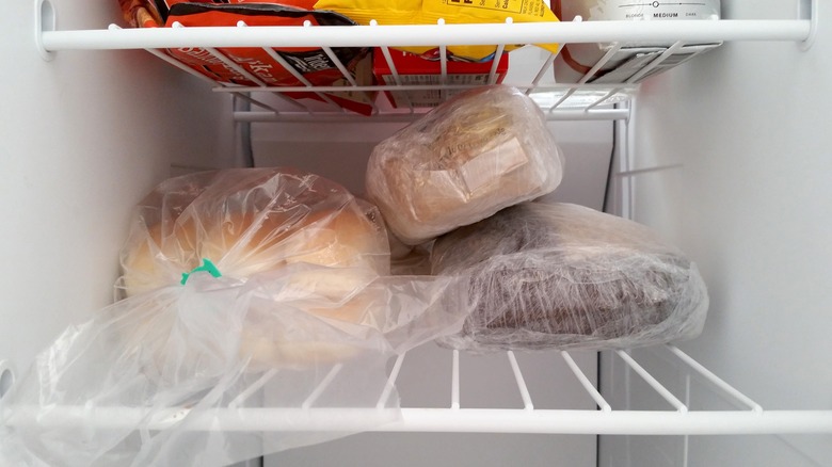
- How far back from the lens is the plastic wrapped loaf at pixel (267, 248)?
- 441 mm
